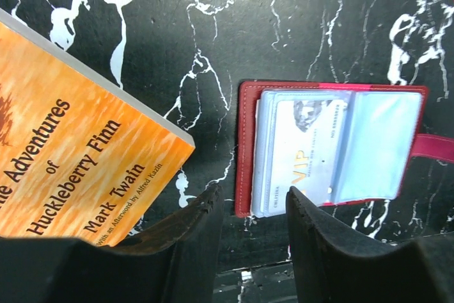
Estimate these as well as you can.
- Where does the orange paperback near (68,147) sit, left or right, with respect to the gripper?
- To reach the orange paperback near (68,147), the hand has to go left.
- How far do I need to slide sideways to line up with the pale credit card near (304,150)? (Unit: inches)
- For the fingers to line up with the pale credit card near (304,150), the hand should shift 1.4in right.
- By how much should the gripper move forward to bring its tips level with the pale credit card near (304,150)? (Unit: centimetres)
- For the fingertips to be even with the pale credit card near (304,150), the arm must advance 5.0cm.
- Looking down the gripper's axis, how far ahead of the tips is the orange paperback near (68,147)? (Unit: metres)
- Along where the gripper points, the separation between its tips and the orange paperback near (68,147) is 0.015m.
